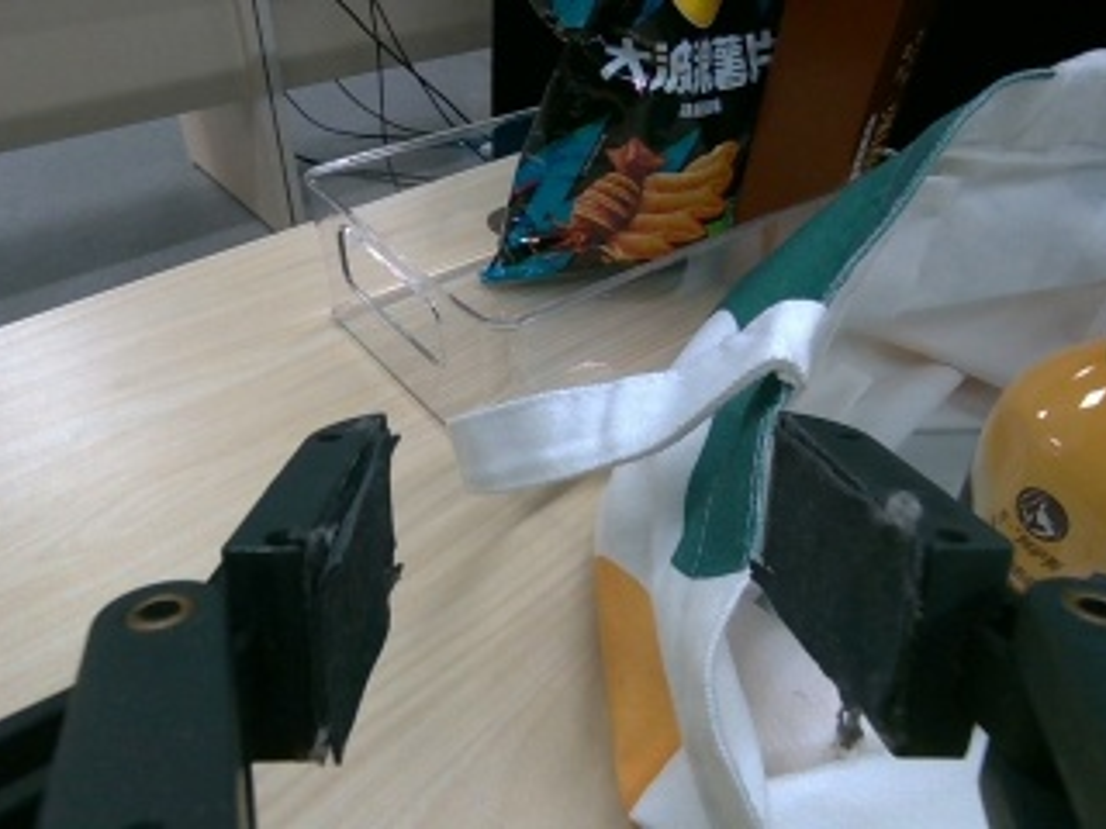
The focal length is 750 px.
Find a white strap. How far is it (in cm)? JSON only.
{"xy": [530, 440], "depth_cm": 20.5}
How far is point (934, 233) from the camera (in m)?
0.27
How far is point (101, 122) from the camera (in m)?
1.33
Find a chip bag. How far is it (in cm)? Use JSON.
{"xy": [630, 164], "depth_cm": 35.6}
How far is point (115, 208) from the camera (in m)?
1.79
